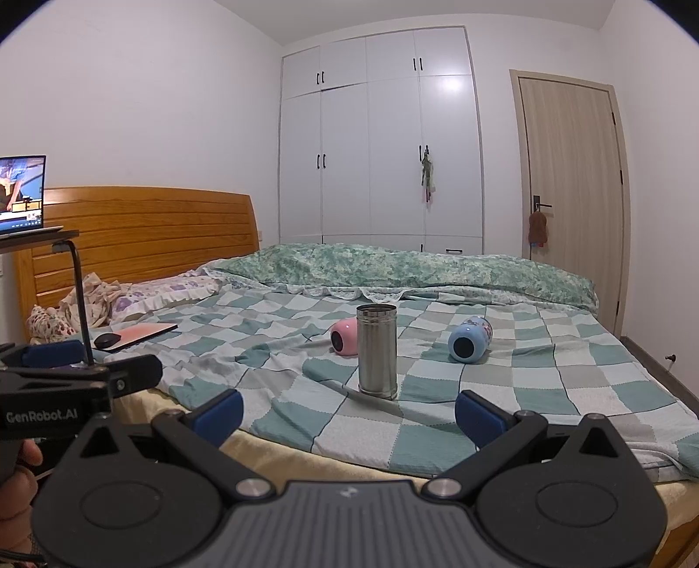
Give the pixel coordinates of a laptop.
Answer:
(22, 195)

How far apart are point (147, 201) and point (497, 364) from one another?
176.6 cm

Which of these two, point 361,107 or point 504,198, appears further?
point 361,107

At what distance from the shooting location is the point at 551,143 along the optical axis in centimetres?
181.8

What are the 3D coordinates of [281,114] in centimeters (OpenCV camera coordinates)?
(-66.4, -179.5, 251.2)

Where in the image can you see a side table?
[38, 238]

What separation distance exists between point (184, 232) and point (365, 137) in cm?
155.1

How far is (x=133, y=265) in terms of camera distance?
1.359 meters

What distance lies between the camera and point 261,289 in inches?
53.75

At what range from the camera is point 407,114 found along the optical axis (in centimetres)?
215.1

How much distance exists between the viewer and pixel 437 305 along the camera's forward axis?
111.1cm

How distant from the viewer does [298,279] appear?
4.747ft

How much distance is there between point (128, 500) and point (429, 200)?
2.465 m

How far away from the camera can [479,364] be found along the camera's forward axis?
2.034ft

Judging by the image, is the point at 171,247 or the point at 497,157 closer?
the point at 171,247

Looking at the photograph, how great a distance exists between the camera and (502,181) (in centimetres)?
203.8

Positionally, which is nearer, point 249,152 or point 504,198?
point 504,198

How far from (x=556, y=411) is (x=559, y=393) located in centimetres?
6.8

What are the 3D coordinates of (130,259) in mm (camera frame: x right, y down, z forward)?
(-1133, -267, 1345)
